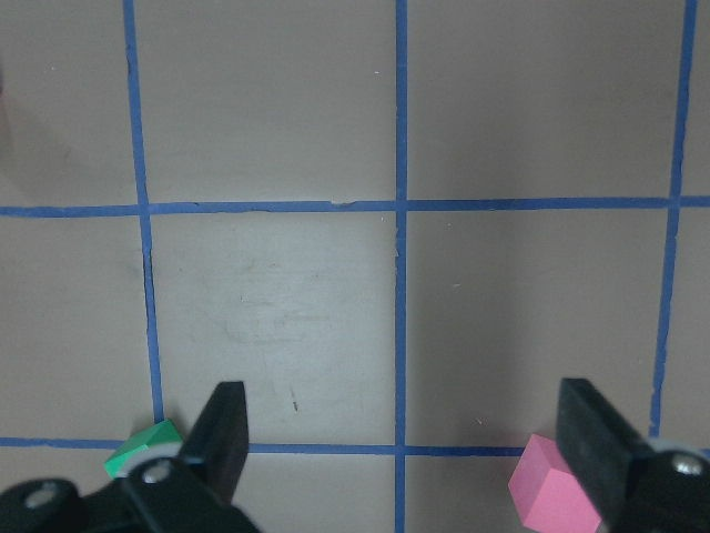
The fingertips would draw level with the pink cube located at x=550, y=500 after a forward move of 24 centimeters.
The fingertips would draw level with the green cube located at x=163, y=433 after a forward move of 31 centimeters.
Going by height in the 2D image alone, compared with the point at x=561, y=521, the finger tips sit higher.
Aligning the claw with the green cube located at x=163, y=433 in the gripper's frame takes 21 centimeters left and 19 centimeters down.
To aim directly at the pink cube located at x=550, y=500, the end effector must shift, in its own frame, down.
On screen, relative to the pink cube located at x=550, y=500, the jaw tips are higher.
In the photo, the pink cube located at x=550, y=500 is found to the right of the gripper.
